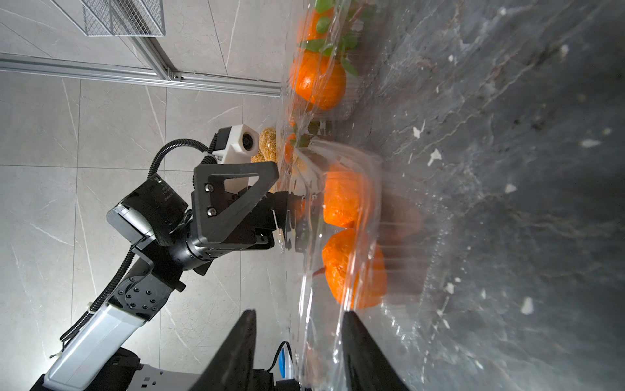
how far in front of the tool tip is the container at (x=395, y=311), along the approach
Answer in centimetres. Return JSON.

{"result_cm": 5.4}

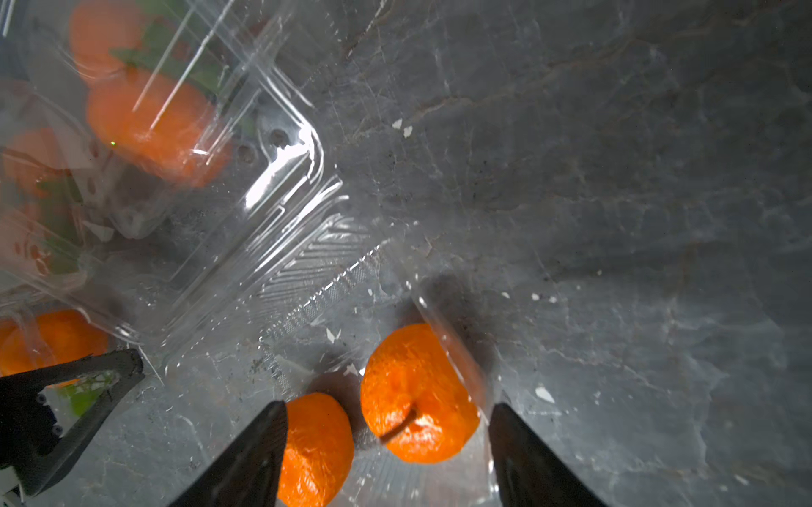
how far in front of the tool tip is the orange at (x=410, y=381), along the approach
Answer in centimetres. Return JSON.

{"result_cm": 2.8}

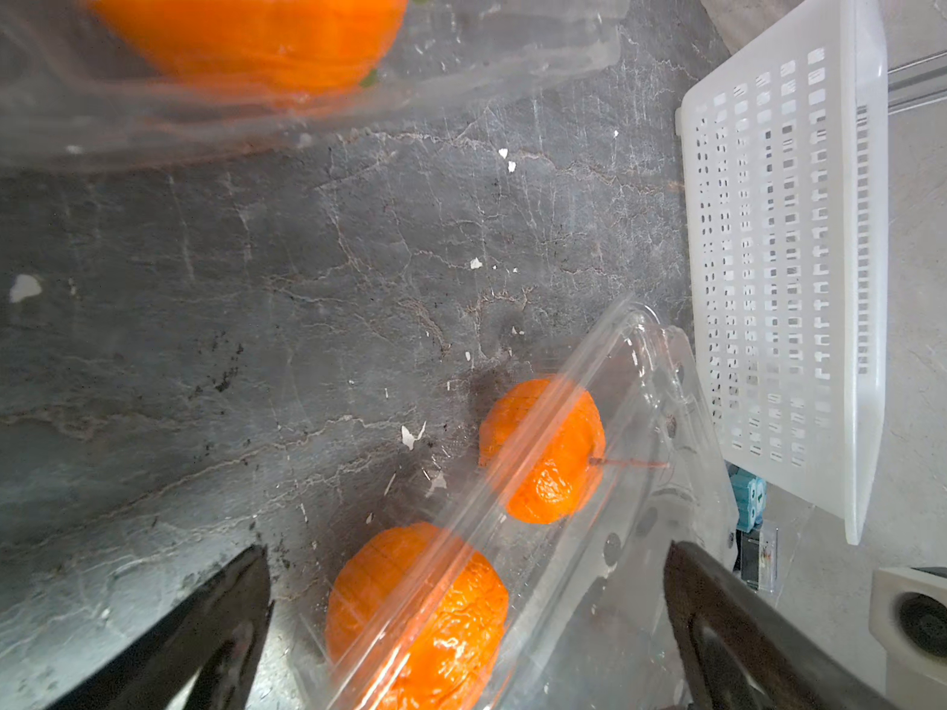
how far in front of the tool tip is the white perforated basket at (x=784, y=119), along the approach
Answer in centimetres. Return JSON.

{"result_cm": 21.9}

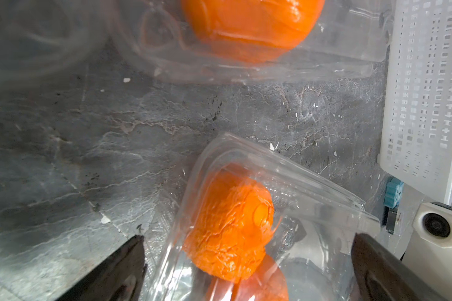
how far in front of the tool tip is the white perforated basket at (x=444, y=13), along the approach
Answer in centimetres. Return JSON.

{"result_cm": 24.3}

